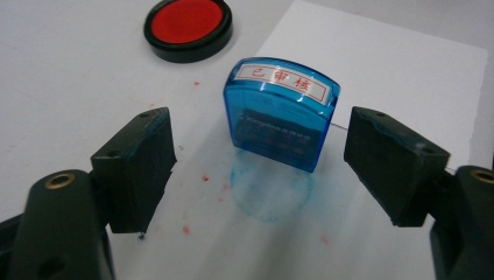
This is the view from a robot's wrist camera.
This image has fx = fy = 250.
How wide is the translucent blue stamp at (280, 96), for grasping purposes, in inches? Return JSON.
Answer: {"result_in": 1.8}
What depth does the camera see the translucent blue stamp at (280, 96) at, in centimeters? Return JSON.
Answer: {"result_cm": 10.0}
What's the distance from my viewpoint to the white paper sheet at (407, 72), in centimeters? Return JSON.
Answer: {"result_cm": 17.2}
